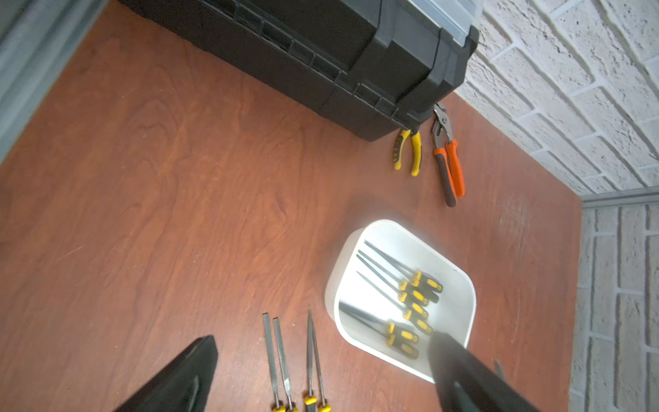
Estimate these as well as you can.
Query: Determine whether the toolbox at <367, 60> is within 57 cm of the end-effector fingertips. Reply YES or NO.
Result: YES
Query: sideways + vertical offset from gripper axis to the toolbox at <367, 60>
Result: 4.6 cm right, then 11.2 cm up
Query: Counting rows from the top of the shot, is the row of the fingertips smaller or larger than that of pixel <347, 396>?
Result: smaller
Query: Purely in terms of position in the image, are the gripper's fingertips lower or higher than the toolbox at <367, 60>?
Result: lower
